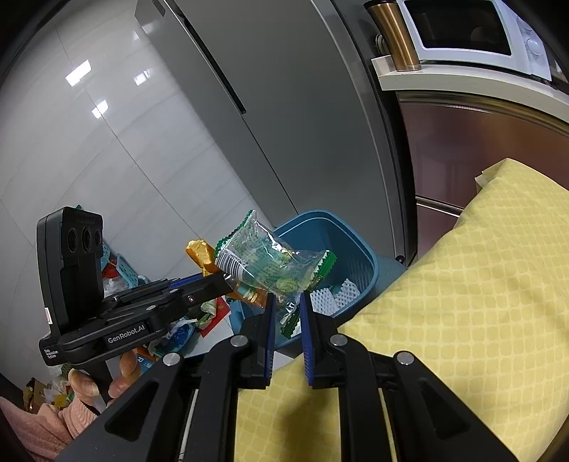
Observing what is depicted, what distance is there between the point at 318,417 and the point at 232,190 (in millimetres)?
1288

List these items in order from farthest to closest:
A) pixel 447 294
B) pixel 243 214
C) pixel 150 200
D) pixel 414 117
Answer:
1. pixel 243 214
2. pixel 150 200
3. pixel 414 117
4. pixel 447 294

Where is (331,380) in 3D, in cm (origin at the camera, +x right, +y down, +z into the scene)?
(1.6, 4.8, 6.6)

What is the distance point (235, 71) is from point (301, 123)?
30.5 centimetres

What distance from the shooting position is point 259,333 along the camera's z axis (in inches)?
3.39

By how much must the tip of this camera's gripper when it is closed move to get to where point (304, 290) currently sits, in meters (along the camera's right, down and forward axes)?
(0.010, -0.010, 0.000)

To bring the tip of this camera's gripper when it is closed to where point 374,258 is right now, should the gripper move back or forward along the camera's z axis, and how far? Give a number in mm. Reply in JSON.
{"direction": "forward", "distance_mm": 109}

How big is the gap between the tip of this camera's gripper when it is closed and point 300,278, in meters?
0.02

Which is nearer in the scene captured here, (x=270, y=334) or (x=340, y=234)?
(x=270, y=334)

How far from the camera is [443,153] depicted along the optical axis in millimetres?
400

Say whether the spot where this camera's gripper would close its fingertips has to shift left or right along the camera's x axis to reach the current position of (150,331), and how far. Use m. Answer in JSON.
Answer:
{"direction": "left", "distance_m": 0.084}

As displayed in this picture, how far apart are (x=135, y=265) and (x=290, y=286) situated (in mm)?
1282

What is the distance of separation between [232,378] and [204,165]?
124.6 centimetres

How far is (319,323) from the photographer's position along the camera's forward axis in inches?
3.65

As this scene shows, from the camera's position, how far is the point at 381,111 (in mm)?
431

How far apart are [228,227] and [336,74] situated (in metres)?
1.13

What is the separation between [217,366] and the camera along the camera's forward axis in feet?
0.21

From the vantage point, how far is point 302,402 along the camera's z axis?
0.12m

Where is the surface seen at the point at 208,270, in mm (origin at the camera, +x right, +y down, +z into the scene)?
(-62, 20, 166)

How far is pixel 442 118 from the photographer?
0.33m

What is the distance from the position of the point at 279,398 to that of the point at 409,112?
23.22 inches

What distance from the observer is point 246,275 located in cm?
13.4

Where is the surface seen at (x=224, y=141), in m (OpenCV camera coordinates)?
(-0.316, -0.541, 1.012)

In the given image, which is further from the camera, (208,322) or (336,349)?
(208,322)

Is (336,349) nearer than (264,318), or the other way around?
(336,349)

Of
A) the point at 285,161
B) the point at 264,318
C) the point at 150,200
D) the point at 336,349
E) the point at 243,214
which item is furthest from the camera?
the point at 243,214

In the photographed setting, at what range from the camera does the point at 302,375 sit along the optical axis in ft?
0.46
